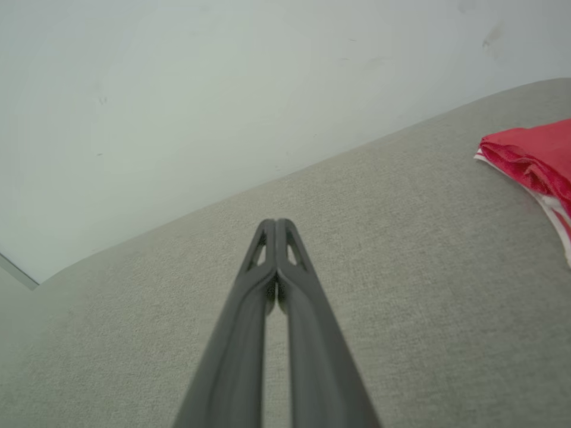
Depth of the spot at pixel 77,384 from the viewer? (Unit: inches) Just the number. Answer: 11.5
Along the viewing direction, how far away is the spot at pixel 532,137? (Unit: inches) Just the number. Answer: 9.1
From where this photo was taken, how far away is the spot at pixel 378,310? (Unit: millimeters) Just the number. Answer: 214
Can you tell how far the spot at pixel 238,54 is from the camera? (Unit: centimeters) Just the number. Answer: 56.5
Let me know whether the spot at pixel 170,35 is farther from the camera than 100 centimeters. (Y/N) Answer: N
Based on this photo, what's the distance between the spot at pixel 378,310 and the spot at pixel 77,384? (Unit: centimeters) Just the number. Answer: 31.5
